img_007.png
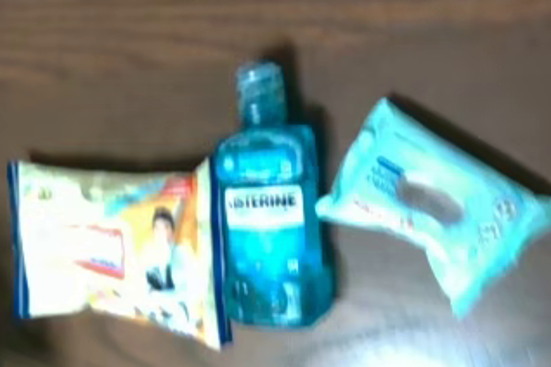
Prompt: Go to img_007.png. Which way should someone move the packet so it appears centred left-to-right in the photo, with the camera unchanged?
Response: left

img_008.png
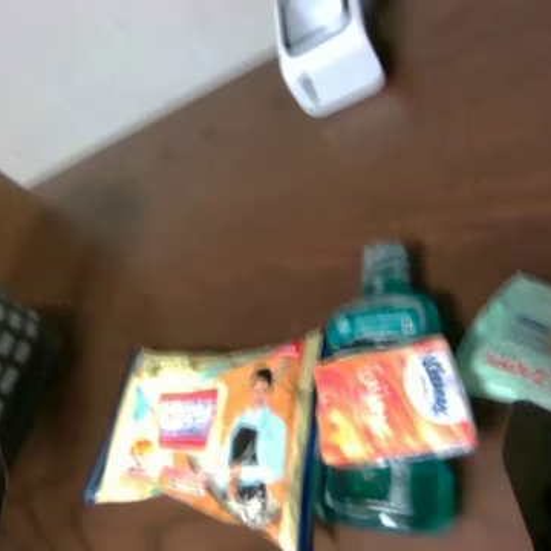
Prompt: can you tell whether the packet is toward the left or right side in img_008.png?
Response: right

